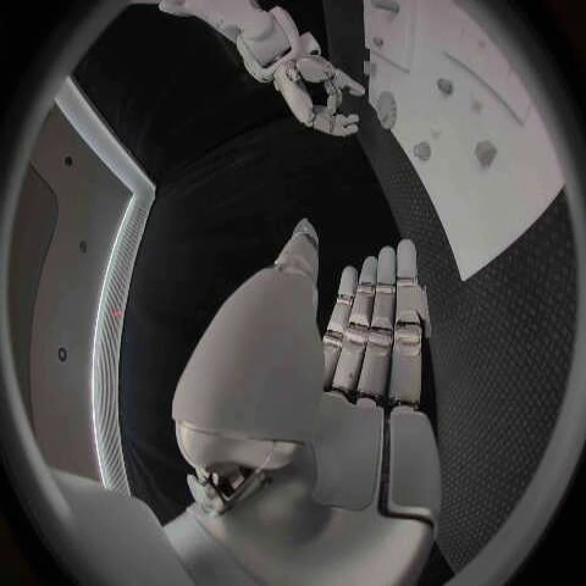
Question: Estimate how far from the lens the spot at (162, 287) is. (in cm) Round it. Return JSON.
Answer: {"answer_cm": 92}

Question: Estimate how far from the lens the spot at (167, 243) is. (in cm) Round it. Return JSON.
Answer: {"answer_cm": 103}

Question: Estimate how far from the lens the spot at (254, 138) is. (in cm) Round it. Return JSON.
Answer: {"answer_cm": 113}

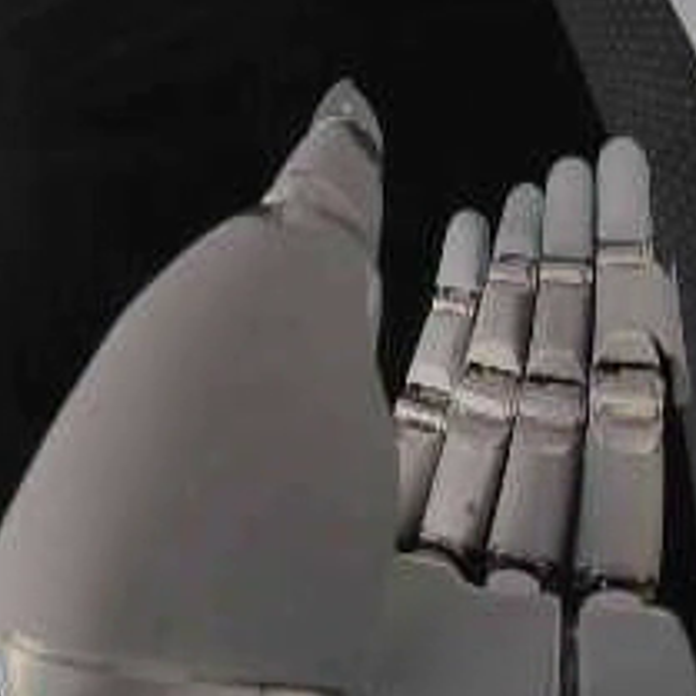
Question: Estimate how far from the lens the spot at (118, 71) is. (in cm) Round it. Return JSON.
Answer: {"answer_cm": 89}

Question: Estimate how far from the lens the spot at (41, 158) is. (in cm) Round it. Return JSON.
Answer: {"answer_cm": 88}

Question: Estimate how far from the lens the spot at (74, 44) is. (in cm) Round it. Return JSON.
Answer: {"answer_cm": 94}

